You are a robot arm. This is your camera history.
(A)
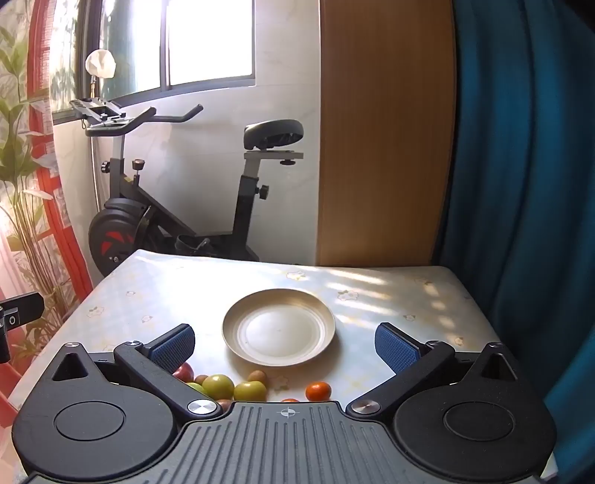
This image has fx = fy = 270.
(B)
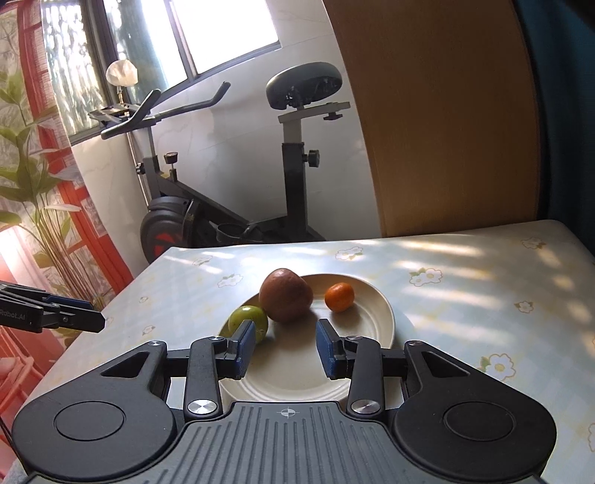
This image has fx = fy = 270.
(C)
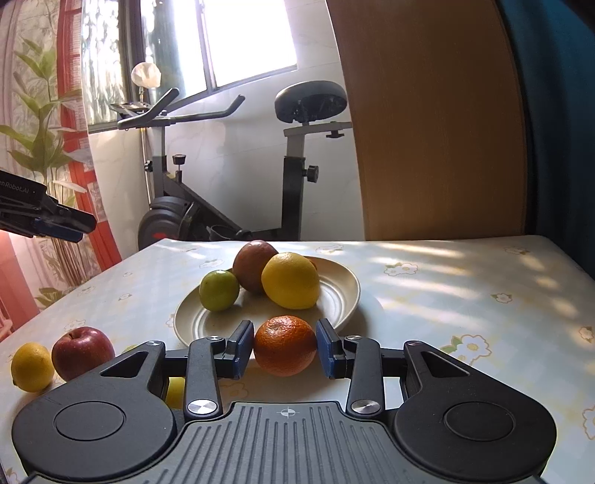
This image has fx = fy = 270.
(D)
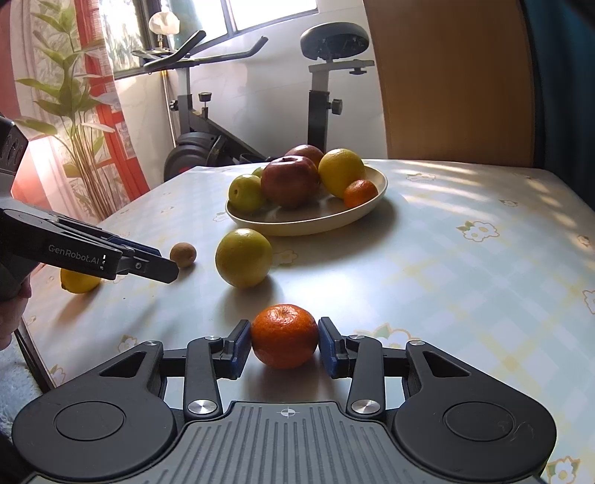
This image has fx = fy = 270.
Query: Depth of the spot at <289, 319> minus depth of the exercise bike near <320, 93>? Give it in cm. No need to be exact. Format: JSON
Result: {"estimate_cm": -62}
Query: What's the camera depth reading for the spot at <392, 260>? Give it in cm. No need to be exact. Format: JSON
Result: {"estimate_cm": 22}
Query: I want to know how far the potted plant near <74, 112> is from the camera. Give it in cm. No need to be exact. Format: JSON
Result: {"estimate_cm": 61}
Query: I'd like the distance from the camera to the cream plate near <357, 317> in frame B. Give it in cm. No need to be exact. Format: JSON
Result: {"estimate_cm": 30}
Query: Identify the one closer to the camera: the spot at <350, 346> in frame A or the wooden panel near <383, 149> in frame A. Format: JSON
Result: {"estimate": "spot at <350, 346> in frame A"}
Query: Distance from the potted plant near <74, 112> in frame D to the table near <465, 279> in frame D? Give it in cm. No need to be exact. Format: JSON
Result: {"estimate_cm": 105}
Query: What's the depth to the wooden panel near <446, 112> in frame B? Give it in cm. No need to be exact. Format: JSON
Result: {"estimate_cm": 32}
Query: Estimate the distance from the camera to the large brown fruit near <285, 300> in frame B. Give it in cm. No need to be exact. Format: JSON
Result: {"estimate_cm": 30}
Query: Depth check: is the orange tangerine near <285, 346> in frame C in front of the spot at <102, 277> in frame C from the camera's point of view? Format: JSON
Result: {"estimate": true}
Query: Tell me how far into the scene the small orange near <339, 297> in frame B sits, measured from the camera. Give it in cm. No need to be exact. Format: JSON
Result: {"estimate_cm": 30}
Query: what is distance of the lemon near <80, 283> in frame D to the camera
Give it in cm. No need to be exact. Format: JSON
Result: {"estimate_cm": 26}
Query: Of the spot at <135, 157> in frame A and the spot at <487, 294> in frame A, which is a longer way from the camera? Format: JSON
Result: {"estimate": "spot at <135, 157> in frame A"}
